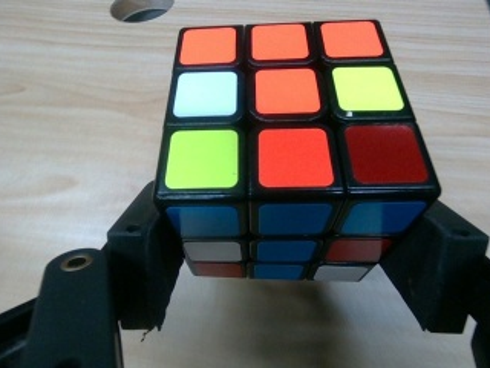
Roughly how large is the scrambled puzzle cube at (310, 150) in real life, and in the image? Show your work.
True size ≈ 5.2 cm
Edges: (161, 150), (426, 150)
Size in the image = 426 − 161 = 265 px
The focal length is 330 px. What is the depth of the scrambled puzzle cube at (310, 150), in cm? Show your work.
Distance from the camera = focal length × true size ÷ size in the image = 330 × 5.2 ÷ 265 = 6.5 cm
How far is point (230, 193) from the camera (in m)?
0.06
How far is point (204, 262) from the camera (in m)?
0.09
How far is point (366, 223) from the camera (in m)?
0.07
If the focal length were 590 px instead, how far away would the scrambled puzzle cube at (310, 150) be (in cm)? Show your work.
Distance from the camera = focal length × true size ÷ size in the image = 590 × 5.2 ÷ 265 = 11.6 cm
